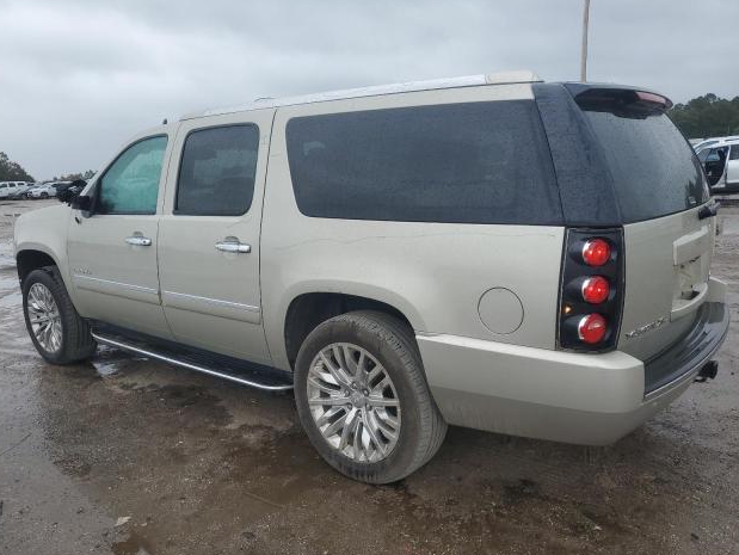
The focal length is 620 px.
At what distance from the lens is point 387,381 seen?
2.86m

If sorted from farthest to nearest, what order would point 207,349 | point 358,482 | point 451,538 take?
point 207,349
point 358,482
point 451,538

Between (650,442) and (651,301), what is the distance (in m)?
1.25

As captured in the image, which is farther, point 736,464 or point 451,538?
point 736,464

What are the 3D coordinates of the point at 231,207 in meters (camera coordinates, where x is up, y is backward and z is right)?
(0.40, -3.46, -0.78)

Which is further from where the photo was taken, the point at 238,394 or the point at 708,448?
the point at 238,394

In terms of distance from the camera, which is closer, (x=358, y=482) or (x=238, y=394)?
(x=358, y=482)

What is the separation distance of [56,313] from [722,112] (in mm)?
56085

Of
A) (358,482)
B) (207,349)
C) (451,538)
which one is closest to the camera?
(451,538)

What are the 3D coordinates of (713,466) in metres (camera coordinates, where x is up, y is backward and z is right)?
(-0.95, -3.13, 1.73)

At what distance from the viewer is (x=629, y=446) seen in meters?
3.36

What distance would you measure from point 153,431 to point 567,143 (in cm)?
288

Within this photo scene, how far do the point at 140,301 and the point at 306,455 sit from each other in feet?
5.20

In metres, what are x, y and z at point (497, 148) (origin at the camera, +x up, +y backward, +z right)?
(0.53, -2.52, 0.52)

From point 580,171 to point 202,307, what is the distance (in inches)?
89.8

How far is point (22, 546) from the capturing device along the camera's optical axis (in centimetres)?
264

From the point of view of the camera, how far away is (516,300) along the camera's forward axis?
240 centimetres

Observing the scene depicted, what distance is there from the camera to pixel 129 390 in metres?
4.45

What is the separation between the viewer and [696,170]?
3.31m

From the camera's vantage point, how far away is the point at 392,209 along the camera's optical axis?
110 inches

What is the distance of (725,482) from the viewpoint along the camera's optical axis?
2.97 metres

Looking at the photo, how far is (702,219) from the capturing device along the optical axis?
9.87 ft

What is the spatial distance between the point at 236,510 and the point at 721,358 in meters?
3.79
